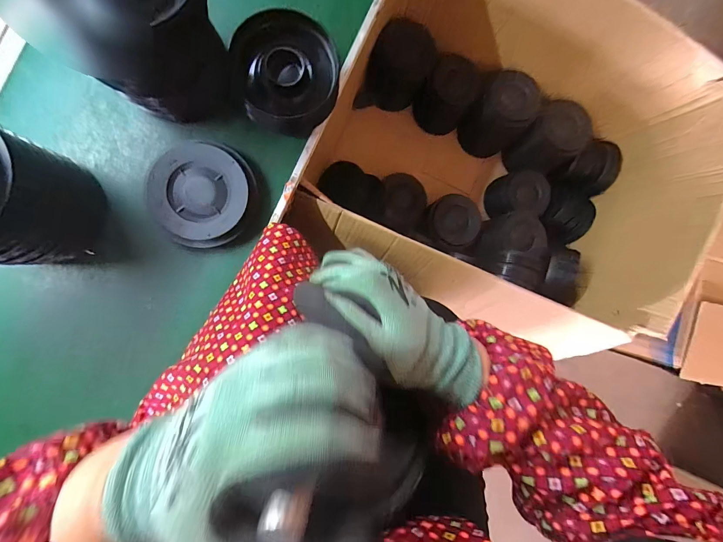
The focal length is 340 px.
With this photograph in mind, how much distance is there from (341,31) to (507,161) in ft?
1.73

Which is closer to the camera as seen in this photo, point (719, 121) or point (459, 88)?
point (719, 121)

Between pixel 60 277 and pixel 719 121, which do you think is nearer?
pixel 60 277

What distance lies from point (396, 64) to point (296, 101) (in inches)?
17.48

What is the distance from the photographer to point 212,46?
0.36 m

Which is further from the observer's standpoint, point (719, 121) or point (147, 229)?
point (719, 121)

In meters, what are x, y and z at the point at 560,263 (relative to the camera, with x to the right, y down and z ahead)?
(0.383, -0.014, 0.649)

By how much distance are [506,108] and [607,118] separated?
274 millimetres

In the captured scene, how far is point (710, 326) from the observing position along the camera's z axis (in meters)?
1.11

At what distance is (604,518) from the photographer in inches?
8.92

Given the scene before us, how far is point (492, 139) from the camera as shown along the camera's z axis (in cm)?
76.8

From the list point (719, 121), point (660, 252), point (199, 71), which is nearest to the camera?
point (199, 71)

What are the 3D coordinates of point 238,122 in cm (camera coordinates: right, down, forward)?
(-14.9, -17.9, 40.9)

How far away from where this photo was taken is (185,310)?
0.40 metres

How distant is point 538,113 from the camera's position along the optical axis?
2.344ft

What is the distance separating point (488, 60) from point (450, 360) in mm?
727

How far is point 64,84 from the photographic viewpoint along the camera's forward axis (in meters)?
0.39

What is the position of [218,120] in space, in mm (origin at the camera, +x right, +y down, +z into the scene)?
(-170, -179, 402)

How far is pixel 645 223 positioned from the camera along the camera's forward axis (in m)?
0.71

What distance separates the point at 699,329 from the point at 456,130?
1144 mm

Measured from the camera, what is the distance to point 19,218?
0.939 feet

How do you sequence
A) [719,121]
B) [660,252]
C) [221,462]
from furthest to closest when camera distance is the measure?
[660,252] > [719,121] > [221,462]

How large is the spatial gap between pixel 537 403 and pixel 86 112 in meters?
0.54
